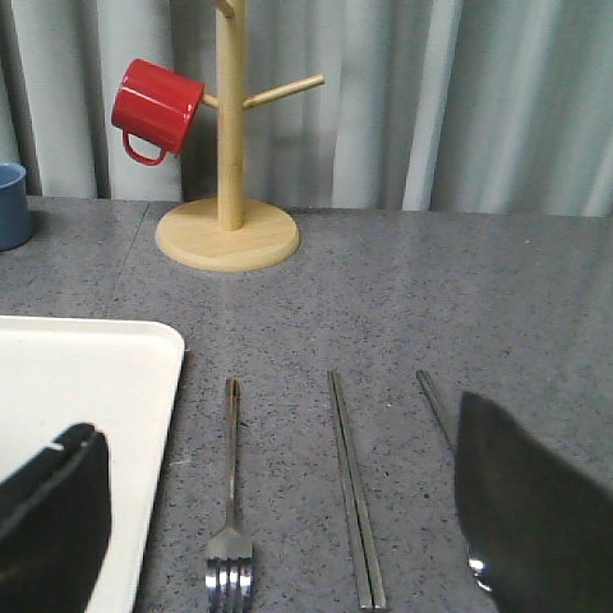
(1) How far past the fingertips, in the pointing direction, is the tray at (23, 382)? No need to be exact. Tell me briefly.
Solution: Roughly 301 mm ahead of the tips.
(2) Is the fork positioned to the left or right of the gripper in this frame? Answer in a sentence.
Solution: I'm going with left.
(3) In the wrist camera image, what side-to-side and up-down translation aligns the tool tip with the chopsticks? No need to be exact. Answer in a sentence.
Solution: Move the gripper 43 mm right and 178 mm down.
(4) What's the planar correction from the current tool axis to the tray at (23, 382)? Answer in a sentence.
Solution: To center the tray at (23, 382) on the tool axis, the gripper moves 185 mm left and 148 mm down.
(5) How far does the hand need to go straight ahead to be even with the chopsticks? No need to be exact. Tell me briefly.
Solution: 219 mm forward.
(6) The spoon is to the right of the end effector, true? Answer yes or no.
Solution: Yes
